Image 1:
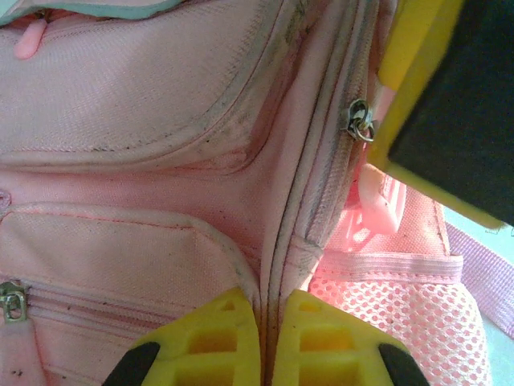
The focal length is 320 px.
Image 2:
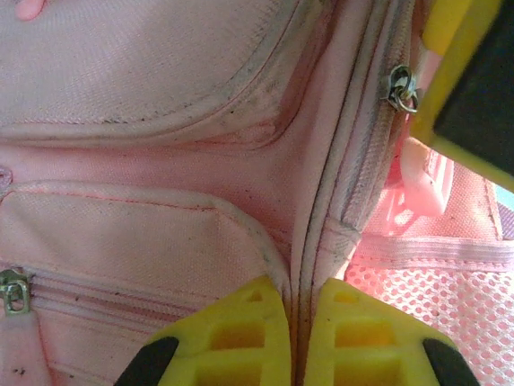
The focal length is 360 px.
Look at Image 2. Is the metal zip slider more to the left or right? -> left
